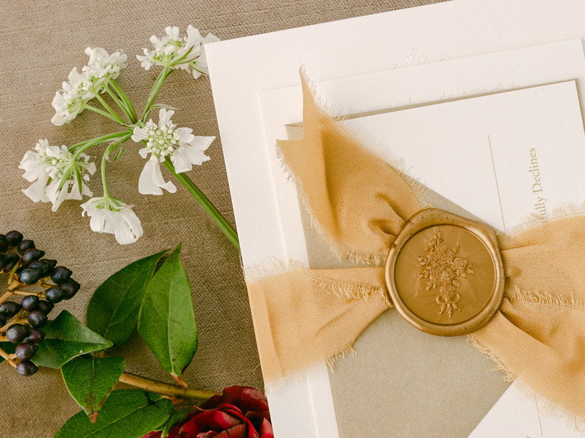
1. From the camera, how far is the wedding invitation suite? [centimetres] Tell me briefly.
Roughly 33.5cm from the viewpoint.
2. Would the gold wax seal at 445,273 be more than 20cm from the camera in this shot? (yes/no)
Yes
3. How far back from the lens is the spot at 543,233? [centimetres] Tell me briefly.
About 33.6cm from the camera.
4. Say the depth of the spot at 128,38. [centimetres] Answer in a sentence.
It's 38.7cm away.
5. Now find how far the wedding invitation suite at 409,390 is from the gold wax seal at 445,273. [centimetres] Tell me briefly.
Just about 3.8cm.
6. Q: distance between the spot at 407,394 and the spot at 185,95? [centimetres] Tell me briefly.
Close to 14.0cm.
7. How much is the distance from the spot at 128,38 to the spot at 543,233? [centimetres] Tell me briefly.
About 16.8cm, straight-line.
